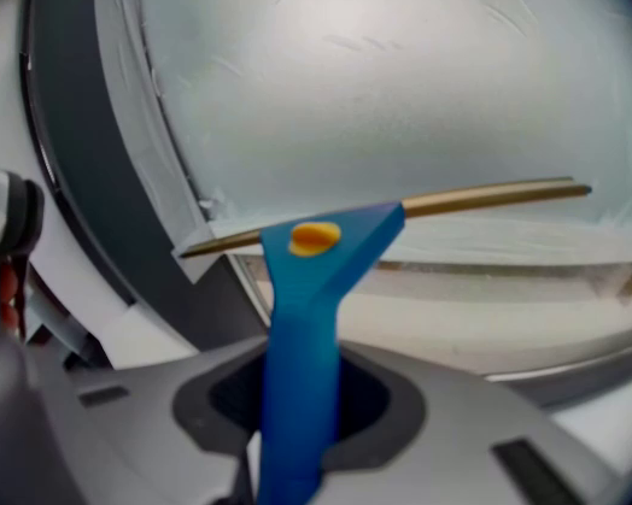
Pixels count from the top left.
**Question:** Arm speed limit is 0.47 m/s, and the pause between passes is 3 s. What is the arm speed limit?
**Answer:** The arm speed limit is 0.47 m/s.

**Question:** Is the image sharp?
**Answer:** No, the image looks soft and somewhat blurry.

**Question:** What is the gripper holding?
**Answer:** It appears to hold a blue squeegee with a long gold-coloured blade.

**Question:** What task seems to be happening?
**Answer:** Cleaning a window or glass panel

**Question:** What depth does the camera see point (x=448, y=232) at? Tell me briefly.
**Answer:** I'd say 13.1 centimeters.

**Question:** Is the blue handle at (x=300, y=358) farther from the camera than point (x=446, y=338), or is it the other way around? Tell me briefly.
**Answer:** Point (x=446, y=338) sits farther back.

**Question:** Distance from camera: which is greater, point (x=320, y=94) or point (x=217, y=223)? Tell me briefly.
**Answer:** My answer is point (x=217, y=223).

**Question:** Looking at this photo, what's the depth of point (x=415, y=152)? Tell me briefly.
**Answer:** Somewhere near 10.6 centimeters.

